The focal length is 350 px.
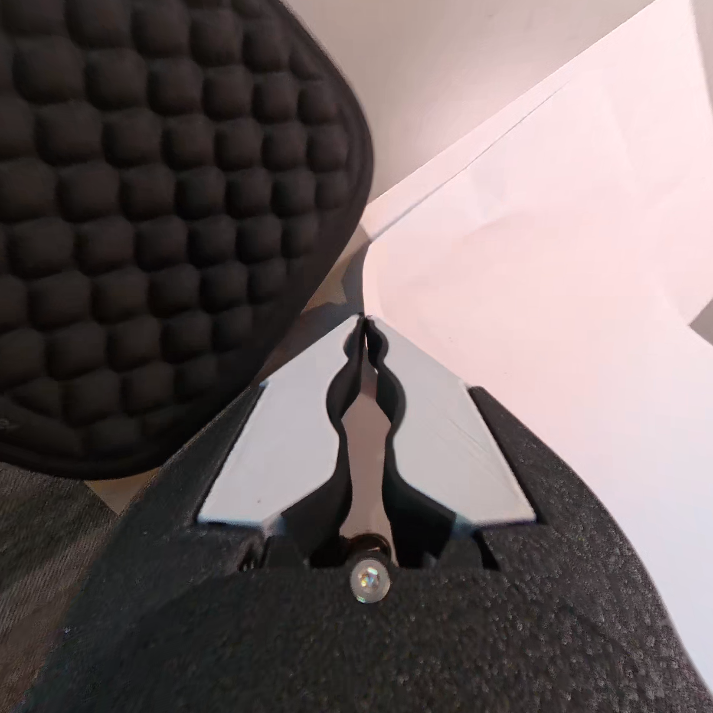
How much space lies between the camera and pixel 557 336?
21.7 centimetres

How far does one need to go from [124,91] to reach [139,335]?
0.075m

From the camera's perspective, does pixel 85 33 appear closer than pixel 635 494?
Yes

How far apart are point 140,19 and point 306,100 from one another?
5.3 cm

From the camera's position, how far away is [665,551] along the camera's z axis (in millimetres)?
189

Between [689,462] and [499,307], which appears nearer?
[499,307]

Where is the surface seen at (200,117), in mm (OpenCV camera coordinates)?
(-52, -80, 120)

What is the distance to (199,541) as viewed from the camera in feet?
0.202

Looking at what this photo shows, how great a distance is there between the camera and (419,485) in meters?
0.069

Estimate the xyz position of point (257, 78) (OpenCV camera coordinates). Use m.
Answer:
(-0.034, -0.098, 0.124)

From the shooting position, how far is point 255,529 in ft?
0.207

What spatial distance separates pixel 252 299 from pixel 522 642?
0.123 metres

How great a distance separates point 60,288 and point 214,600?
110mm

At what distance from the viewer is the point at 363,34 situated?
0.152m

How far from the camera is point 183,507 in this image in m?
0.067

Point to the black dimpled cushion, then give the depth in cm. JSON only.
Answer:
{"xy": [133, 188], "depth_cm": 11.5}

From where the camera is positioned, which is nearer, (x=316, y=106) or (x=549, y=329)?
(x=316, y=106)

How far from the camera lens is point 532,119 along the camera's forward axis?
19.0cm
